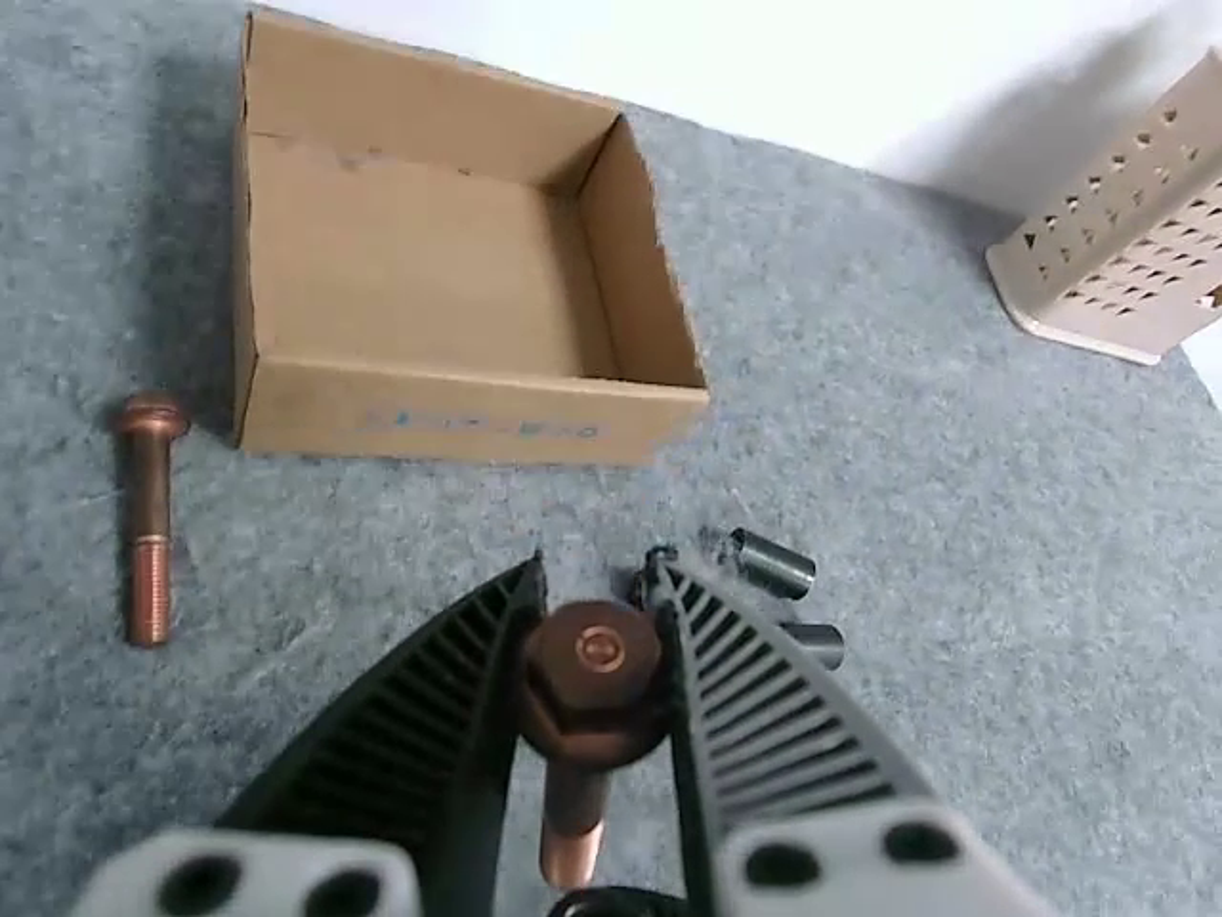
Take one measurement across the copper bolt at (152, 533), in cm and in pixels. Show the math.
Real size ≈ 7.5 cm
Opposite edges: (152, 392), (152, 646)
Size in pixels = 646 - 392 = 254 px
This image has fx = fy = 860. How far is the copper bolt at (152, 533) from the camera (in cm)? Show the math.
Distance from the camera = focal length * real size / size in pixels = 860 * 7.5 / 254 = 25.4 cm
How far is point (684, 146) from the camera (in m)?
0.479
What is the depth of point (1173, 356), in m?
0.621
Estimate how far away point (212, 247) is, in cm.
31.0
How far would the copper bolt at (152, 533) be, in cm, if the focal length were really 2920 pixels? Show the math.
Distance from the camera = focal length * real size / size in pixels = 2920 * 7.5 / 254 = 86.2 cm
